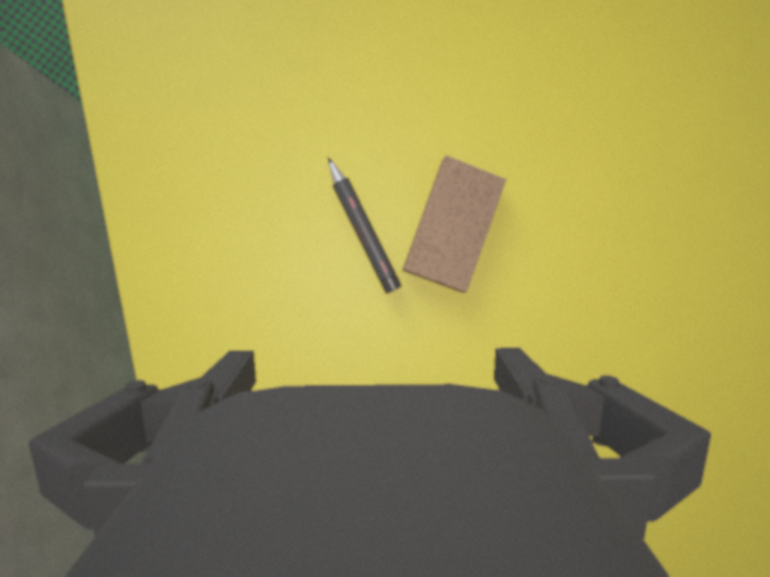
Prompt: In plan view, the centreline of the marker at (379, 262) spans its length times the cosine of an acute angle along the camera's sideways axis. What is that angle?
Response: roughly 63°

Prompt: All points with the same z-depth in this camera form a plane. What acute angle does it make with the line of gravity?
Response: roughly 84°

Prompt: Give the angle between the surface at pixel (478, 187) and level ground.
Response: roughly 0°

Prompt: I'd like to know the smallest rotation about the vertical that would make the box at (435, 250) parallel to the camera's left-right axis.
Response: roughly 70°

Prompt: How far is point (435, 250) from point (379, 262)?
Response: roughly 5 cm

